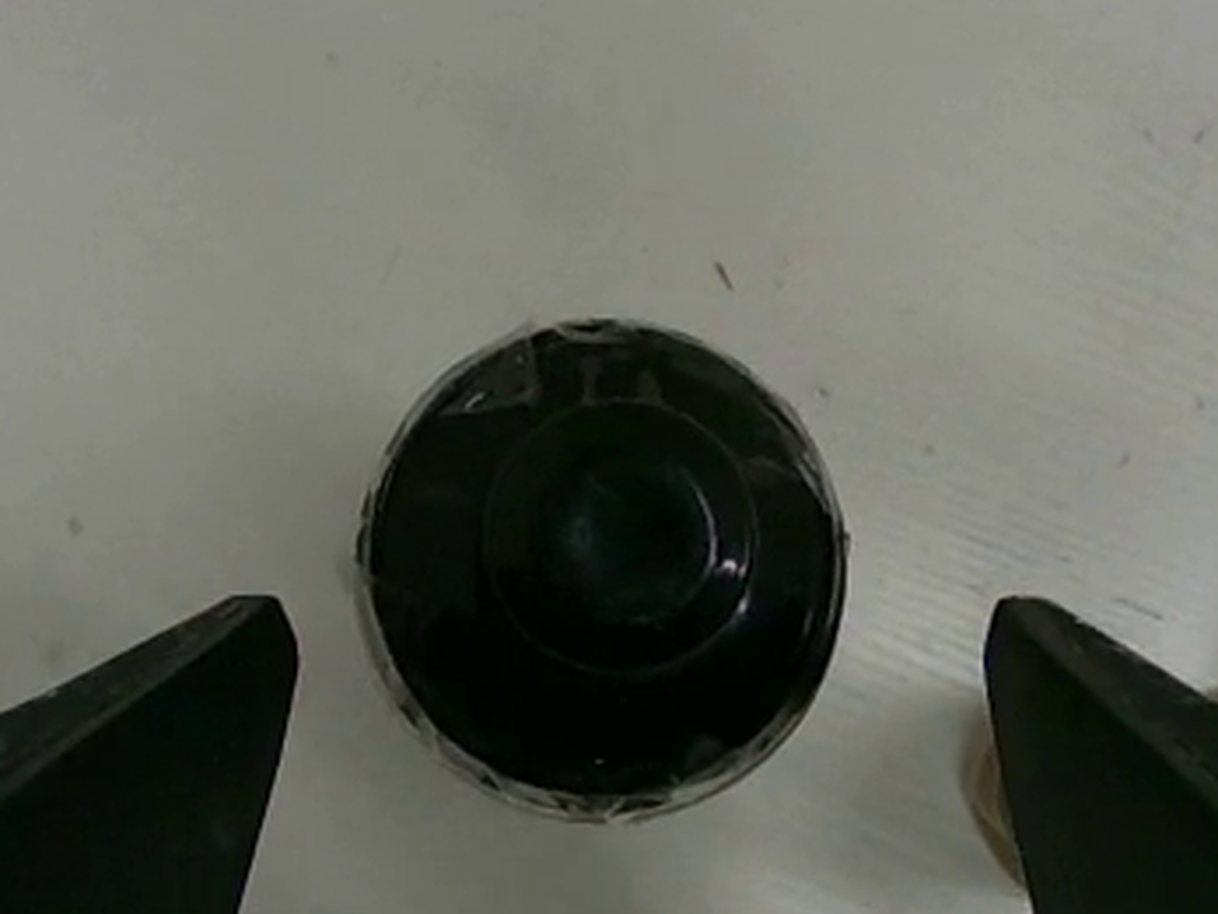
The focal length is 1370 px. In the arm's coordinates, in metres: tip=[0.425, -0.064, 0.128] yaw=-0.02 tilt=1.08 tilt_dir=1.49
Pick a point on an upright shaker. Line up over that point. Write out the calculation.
Upright shaker: at (603, 558)
Where the gripper would land: (634, 630)
Error right in the image: about -0.004 m
Error up in the image: about 0.007 m
Image right, in the arm's axes = (cos(yaw), sin(yaw)) = (cos(-0.02), sin(-0.02)) = (1.000, -0.020)
Image up, in the arm's axes = (-sin(yaw), cos(yaw)) = (0.020, 1.000)
Move = error right * image right + error up * image up = -0.004 * (1.000, -0.020) + 0.007 * (0.020, 1.000) = (-0.004, 0.007) m
Goal = tip + move = (0.425, -0.064) + (-0.004, 0.007) = (0.421, -0.057) m
Distance to move = sqrt((-0.004)^2 + 0.007^2) = 0.008 m
Lined up before the move (within 0.02 m)? 0.008 < 0.02, so yes
